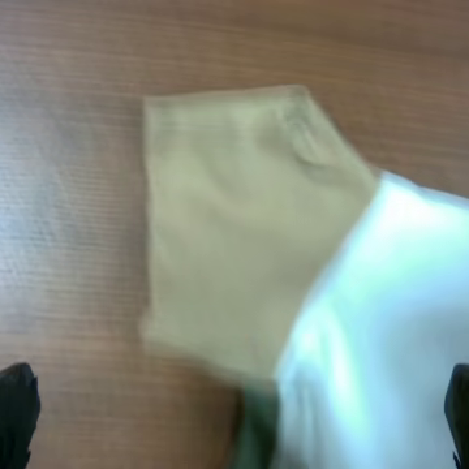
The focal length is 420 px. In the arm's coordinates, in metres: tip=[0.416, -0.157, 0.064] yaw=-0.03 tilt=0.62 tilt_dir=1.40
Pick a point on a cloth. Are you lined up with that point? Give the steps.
Cloth: pixel (263, 184)
Going straight down, the gripper lands at: (224, 348)
Offset right in the image ≈ 0.016 m
Offset up in the image ≈ 0.069 m
Image right, in the arm's axes = (cos(yaw), sin(yaw)) = (cos(-0.03), sin(-0.03)) = (1.000, -0.030)
Image up, in the arm's axes = (-sin(yaw), cos(yaw)) = (0.030, 1.000)
Move = offset right × image right + offset up × image up = 0.016 × (1.000, -0.030) + 0.069 × (0.030, 1.000) = (0.018, 0.069) m
New position = tip + move = (0.416, -0.157) + (0.018, 0.069) = (0.434, -0.088) m
Distance to move = √(0.018² + 0.069²) = 0.071 m
Lined up (within 0.02 m)? 0.071 ≥ 0.02, so no
